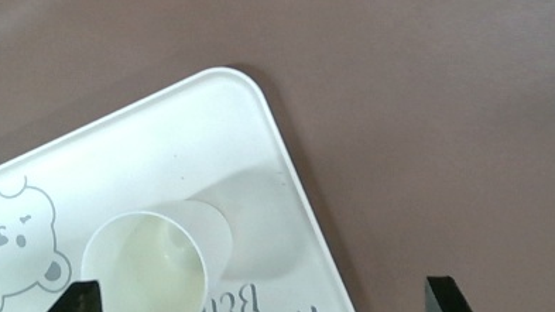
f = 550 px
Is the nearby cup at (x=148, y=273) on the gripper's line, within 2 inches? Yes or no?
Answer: no
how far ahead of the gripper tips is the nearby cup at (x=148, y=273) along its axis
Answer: 21.5 centimetres from the fingertips.
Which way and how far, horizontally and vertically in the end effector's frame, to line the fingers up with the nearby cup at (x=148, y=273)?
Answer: It's 9.5 centimetres left and 9.6 centimetres down.
